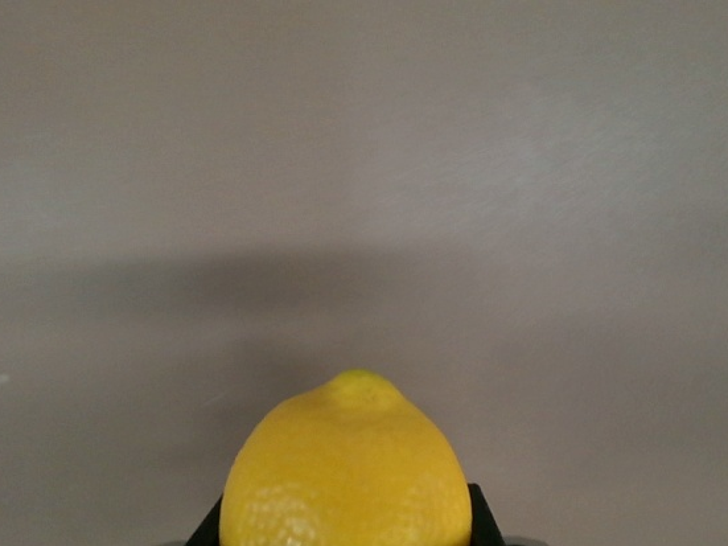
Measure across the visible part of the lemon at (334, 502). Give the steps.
Actual size ≈ 6.1 cm
Edges: (222, 502), (469, 502)
Size in the image = 469 - 222 = 247 px
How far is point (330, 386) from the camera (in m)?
0.147
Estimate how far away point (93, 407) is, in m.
0.277
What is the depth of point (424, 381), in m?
0.270
